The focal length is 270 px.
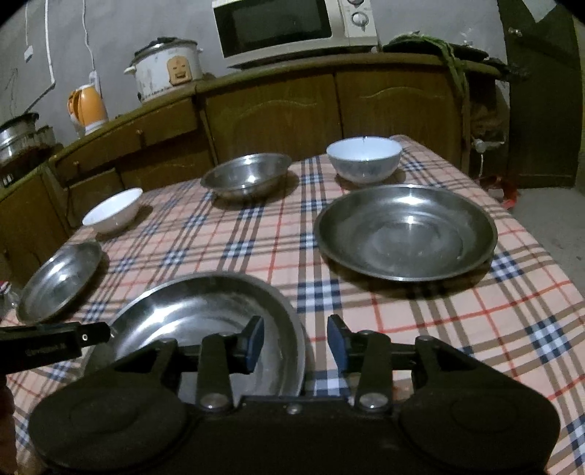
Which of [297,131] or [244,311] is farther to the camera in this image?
[297,131]

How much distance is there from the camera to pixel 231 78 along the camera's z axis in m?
0.61

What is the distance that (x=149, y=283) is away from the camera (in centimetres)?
32.2

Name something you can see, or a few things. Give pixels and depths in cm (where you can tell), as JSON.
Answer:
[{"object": "steel plate", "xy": [205, 314], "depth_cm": 23.2}, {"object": "floor", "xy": [548, 219]}, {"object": "rice cooker", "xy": [168, 69], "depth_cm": 71.5}, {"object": "orange kettle", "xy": [89, 106], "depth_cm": 74.8}, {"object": "microwave", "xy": [285, 26], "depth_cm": 57.4}]

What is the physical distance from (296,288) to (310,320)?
0.05 m

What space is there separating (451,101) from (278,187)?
587mm

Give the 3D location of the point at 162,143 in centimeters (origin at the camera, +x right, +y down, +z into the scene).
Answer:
(-41.6, -36.0, 73.9)

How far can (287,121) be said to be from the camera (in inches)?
27.00

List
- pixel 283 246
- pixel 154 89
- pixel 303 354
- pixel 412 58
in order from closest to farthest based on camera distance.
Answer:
1. pixel 303 354
2. pixel 283 246
3. pixel 412 58
4. pixel 154 89

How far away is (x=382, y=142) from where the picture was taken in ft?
1.46

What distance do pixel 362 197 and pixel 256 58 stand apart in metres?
0.61

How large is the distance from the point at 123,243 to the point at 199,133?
44.5 centimetres

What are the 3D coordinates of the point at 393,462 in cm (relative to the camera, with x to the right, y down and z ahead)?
(1.8, 3.8, 3.7)

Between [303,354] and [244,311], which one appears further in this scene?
[244,311]

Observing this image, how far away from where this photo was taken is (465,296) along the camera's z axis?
21.6 cm

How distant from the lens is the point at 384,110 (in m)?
0.64

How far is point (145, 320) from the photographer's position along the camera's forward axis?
0.732ft

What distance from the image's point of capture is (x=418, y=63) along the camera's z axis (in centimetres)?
53.7
